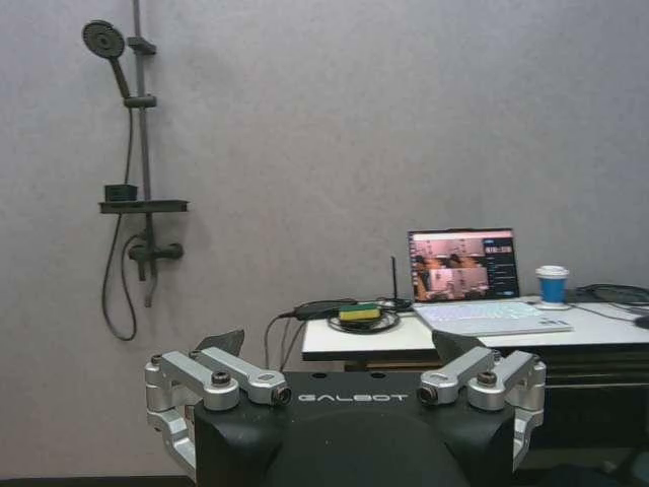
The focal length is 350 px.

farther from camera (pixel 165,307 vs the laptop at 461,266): Pixel 165,307.
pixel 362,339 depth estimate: 88 cm.
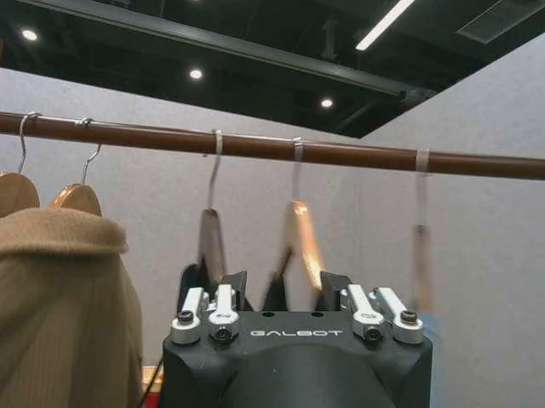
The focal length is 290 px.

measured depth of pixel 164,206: 177 cm.
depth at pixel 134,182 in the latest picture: 174 cm.
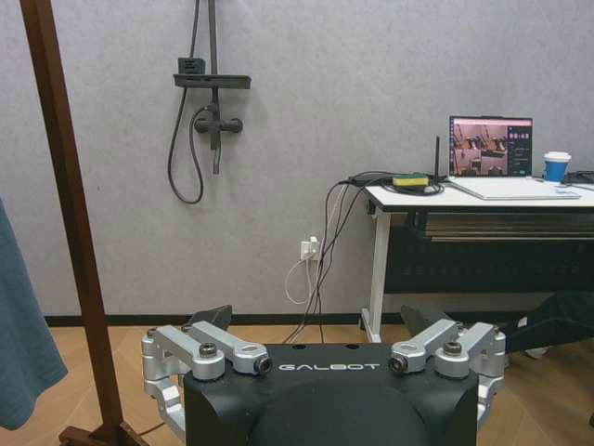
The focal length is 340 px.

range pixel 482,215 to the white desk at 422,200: 34 cm.
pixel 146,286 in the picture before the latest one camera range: 167 cm.
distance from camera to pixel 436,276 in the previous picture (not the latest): 83 cm.
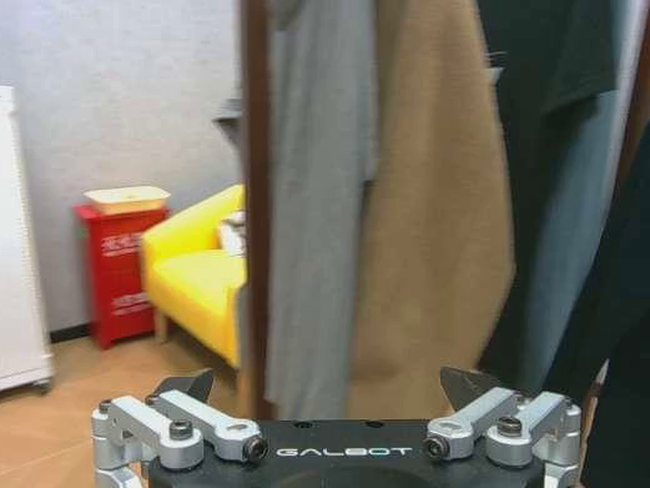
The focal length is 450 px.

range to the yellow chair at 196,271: 176 cm.
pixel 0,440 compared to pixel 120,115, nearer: Pixel 0,440.
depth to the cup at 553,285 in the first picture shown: 108 cm.
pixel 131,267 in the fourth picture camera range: 189 cm.
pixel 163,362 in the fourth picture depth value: 188 cm.
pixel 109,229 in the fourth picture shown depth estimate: 179 cm.
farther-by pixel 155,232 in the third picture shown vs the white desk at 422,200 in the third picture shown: 42 cm.
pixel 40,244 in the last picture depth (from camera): 180 cm.
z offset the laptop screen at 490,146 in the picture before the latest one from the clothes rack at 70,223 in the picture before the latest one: 48 cm.
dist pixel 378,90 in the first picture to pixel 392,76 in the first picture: 7 cm.
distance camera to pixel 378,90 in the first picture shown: 122 cm.
